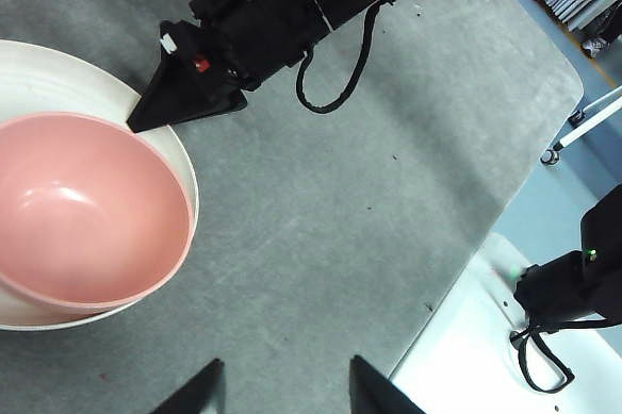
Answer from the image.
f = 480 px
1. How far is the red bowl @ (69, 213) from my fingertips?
0.25 meters
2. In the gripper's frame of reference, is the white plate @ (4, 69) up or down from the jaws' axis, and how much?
0.07 meters up
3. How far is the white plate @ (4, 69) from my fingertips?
0.29 meters
